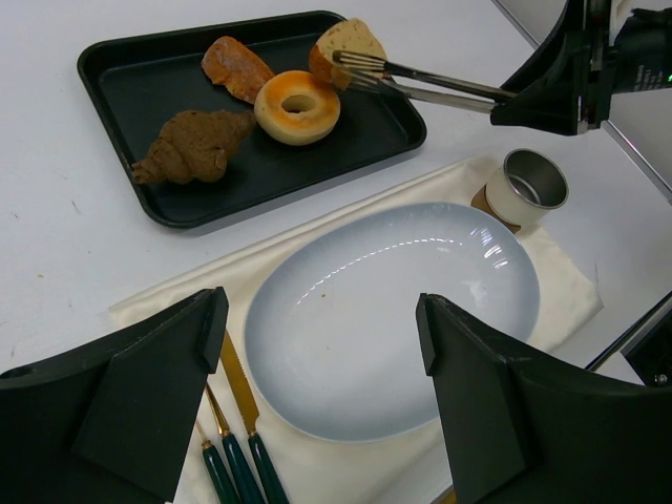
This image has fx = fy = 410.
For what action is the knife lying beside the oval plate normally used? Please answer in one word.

Cutting

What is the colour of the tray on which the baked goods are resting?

The tray is black.

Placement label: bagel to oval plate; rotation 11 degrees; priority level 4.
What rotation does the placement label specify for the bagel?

11 degrees

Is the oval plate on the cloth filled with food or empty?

Empty of food

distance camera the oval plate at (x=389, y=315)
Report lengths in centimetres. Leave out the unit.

40.2

